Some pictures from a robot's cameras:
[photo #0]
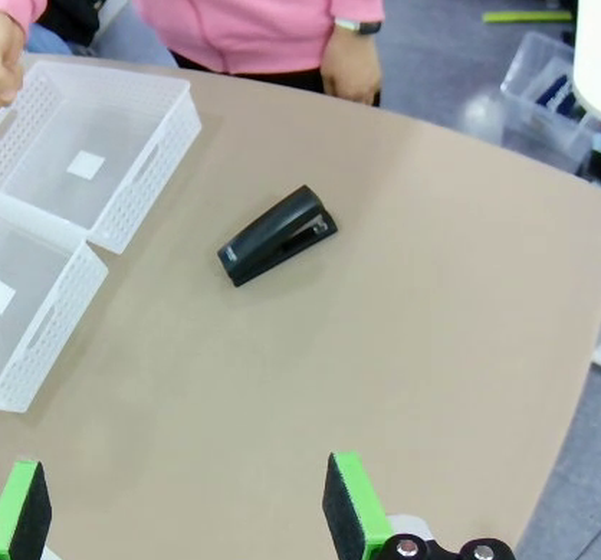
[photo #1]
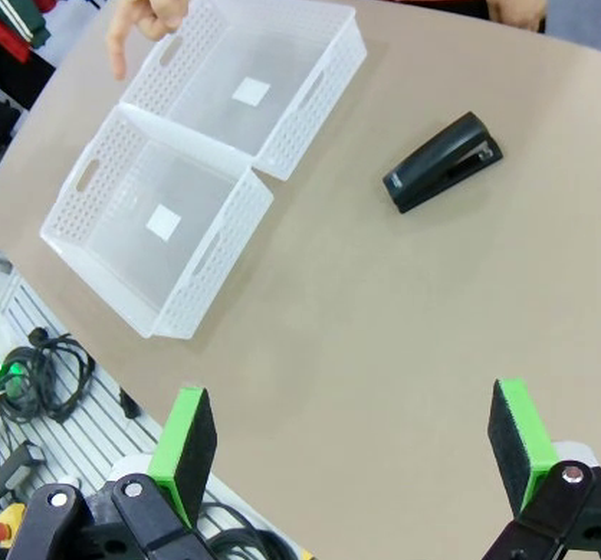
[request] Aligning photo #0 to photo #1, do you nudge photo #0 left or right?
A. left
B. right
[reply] B
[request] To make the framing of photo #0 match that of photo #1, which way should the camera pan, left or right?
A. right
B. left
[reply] B
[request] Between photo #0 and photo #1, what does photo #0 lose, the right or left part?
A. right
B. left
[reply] B
